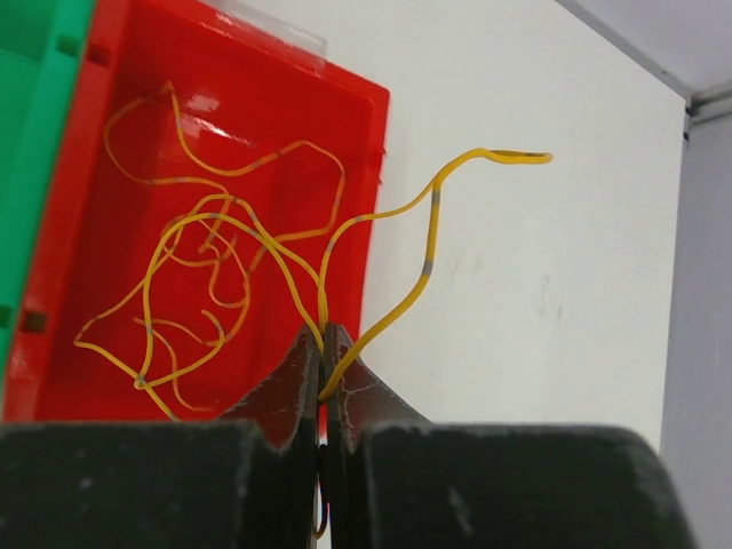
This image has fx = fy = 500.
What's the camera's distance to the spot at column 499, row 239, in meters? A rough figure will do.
0.36 m

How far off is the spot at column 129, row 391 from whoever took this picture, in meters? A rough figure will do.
0.22 m

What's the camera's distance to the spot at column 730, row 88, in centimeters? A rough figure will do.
54 cm

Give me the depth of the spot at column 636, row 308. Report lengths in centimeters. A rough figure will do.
45 cm

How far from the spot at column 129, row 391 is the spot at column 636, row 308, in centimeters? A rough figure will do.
41 cm

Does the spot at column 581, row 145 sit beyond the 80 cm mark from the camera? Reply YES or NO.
NO

